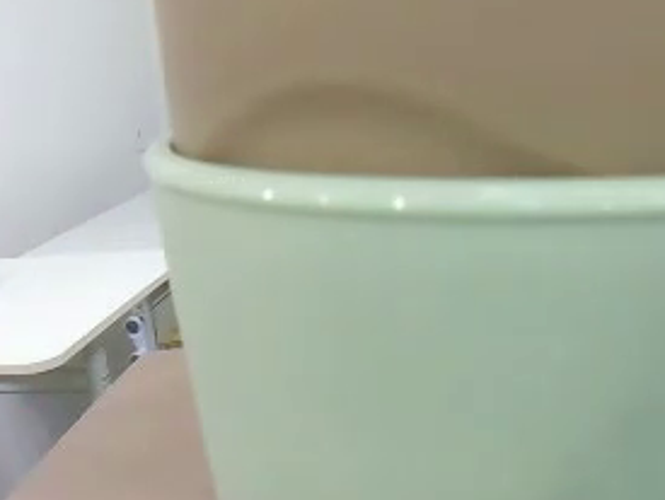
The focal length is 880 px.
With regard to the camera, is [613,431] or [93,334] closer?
[613,431]

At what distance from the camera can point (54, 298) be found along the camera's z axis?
140.0cm

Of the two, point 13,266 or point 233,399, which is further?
point 13,266

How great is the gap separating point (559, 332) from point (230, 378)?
0.097 feet

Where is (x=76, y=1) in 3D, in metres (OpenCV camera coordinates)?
(-0.916, -0.881, 2.944)

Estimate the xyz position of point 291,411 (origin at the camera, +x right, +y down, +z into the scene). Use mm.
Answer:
(-4, 13, 72)

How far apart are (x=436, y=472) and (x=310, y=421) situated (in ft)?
0.036

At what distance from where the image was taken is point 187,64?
70 millimetres

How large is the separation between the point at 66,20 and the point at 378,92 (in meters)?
3.052

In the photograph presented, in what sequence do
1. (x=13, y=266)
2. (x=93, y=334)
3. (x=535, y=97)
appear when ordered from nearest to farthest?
(x=535, y=97)
(x=93, y=334)
(x=13, y=266)

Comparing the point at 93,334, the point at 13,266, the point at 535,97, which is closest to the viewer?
the point at 535,97

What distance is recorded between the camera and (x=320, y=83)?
0.208 ft

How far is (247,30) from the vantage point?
0.212 ft

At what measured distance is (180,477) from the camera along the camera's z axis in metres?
0.744

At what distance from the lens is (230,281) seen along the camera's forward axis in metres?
0.071

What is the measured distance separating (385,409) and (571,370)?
15 mm

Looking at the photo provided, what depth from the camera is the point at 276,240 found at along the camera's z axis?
0.217 feet

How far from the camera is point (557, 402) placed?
0.064 m

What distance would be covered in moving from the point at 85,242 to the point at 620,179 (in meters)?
2.241

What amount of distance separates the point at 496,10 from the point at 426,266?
19mm

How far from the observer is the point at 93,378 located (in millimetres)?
1284

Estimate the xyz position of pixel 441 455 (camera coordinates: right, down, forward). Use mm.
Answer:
(8, 16, 67)
